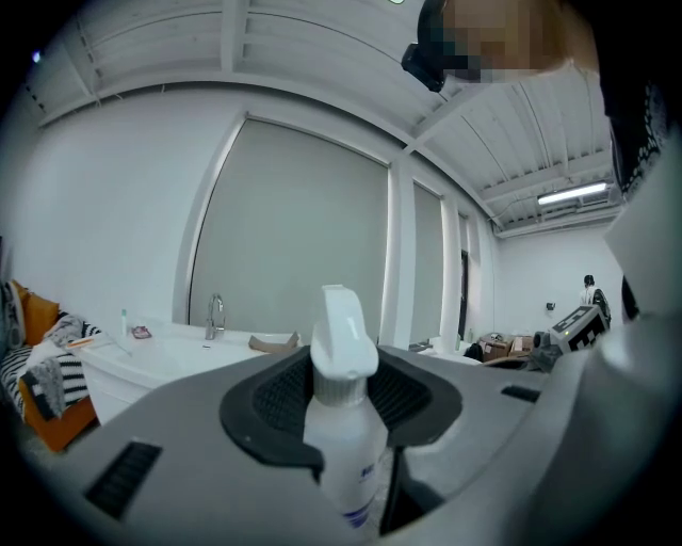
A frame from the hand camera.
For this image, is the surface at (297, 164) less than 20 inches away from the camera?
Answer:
Nope
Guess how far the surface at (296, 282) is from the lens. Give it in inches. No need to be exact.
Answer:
Around 45 inches
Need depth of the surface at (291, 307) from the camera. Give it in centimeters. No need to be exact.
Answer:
Around 113 centimeters
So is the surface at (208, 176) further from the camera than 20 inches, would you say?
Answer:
Yep
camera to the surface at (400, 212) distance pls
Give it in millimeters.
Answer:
Around 1442 millimeters
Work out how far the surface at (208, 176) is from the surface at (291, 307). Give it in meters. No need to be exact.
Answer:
Around 1.10 meters
